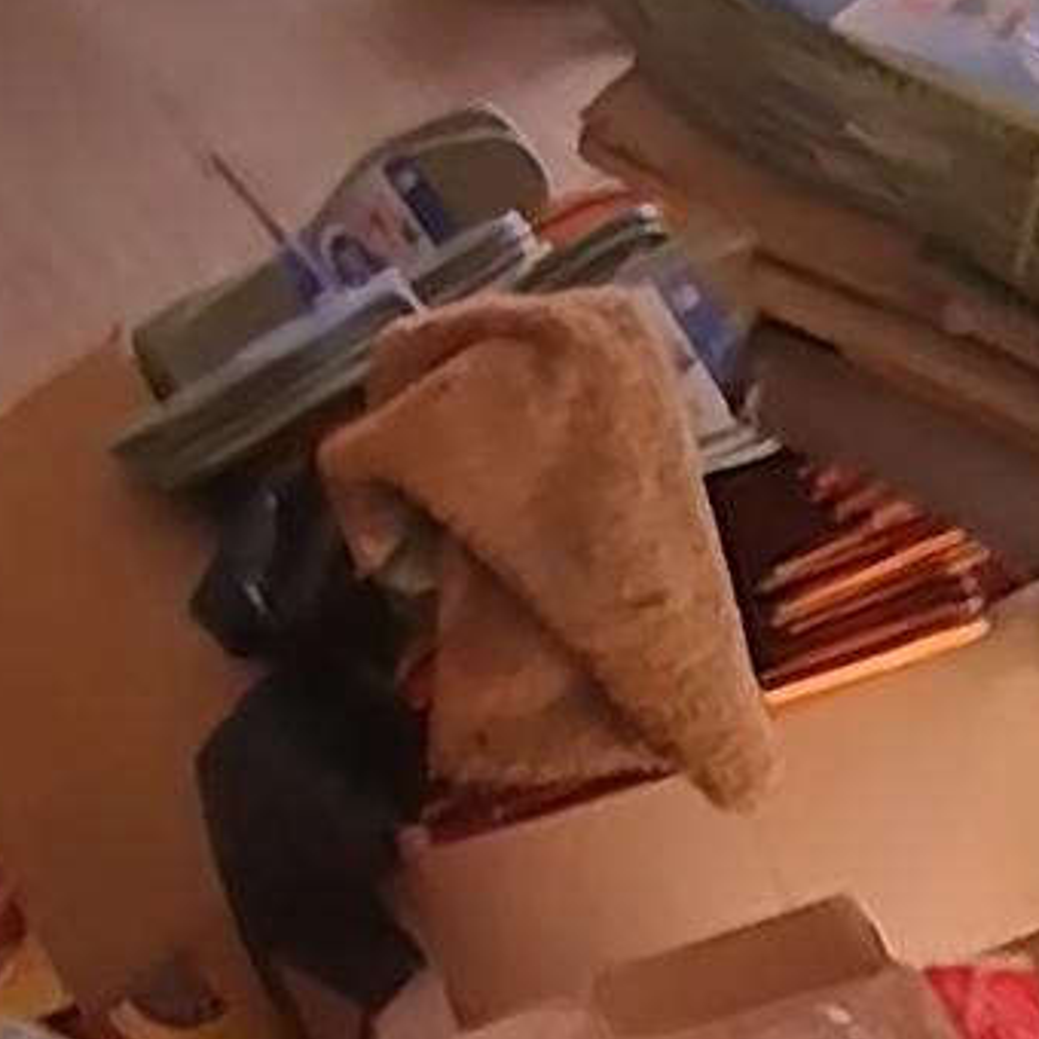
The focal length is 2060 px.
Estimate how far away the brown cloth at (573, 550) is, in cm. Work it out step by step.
Edges: (478, 298), (590, 786)
Actual size ≈ 19.3 cm
Size in the image = √((590 - 478)² + (786 - 298)²) = 501 px
Distance = focal length × actual size / size in the image = 2060 × 19.3 / 501 = 79.4 cm
